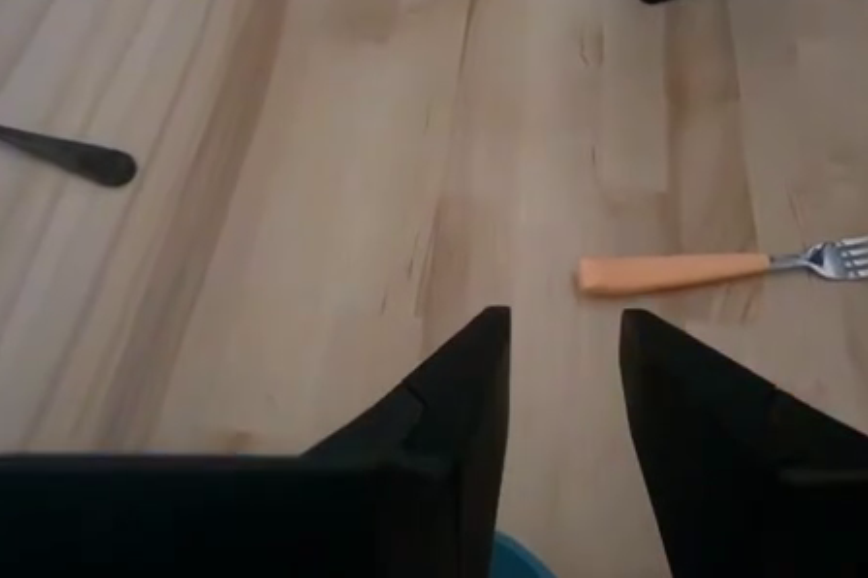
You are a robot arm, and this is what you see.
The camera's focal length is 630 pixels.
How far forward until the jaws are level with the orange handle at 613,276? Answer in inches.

8.4

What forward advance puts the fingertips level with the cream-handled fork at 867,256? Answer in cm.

24.6

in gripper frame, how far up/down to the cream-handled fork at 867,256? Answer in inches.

3.3 down

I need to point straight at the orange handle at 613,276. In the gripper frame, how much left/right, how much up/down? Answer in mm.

39 right, then 81 down

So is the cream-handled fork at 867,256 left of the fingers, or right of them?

right

